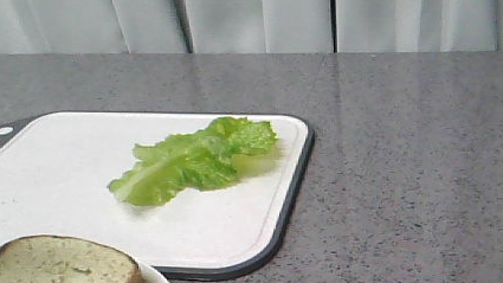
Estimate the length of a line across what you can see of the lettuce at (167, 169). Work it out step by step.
Real size ≈ 15.0 cm
Edges: (110, 189), (275, 134)
Apparent size = √((275 − 110)² + (189 − 134)²) = 174 px
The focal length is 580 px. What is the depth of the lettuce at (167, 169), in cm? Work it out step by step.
Distance = focal length × real size / apparent size = 580 × 15.0 / 174 = 50.0 cm
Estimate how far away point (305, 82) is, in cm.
68.5
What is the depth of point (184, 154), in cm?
52.0
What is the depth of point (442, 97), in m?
0.63
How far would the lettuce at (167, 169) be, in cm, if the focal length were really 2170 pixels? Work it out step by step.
Distance = focal length × real size / apparent size = 2170 × 15.0 / 174 = 187.1 cm
